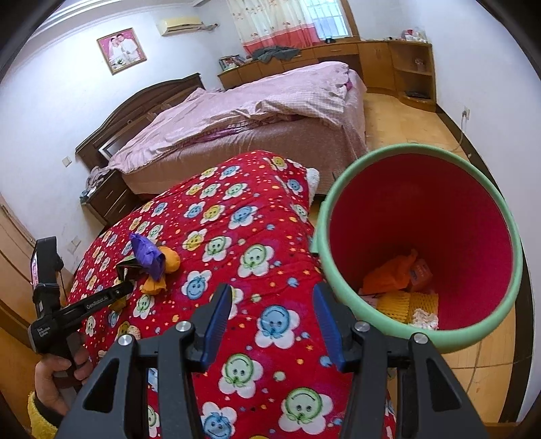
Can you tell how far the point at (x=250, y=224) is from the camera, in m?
approx. 0.244 m
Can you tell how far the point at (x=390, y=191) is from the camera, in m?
approx. 0.255 m
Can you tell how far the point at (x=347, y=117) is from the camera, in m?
approx. 0.659 m
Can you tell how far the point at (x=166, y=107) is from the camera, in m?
approx. 1.978 m
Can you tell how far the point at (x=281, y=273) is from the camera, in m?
approx. 0.186 m
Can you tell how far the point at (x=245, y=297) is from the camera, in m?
approx. 0.184 m
